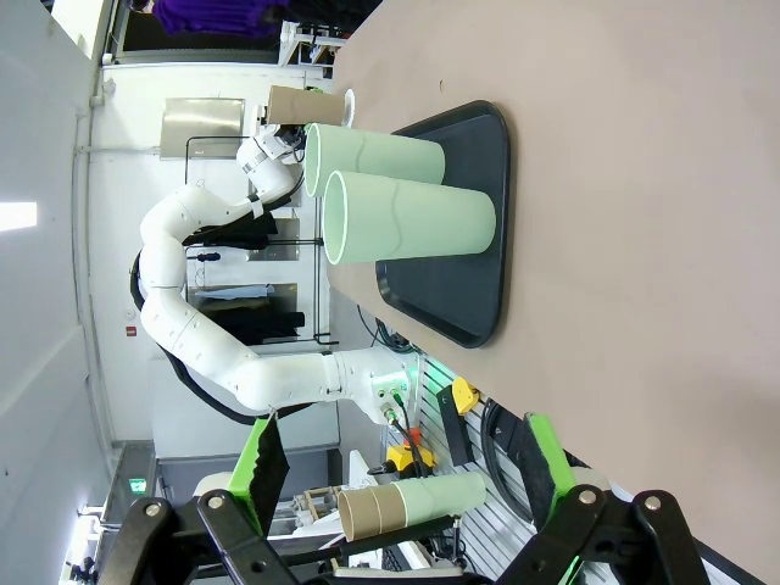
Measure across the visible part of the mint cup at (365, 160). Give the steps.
Real size ≈ 16.9 cm
Edge pixels: (305, 160), (444, 160)
Apparent size = 444 − 305 = 139 px
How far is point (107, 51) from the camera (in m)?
3.235
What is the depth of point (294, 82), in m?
3.907
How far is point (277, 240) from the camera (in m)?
4.004
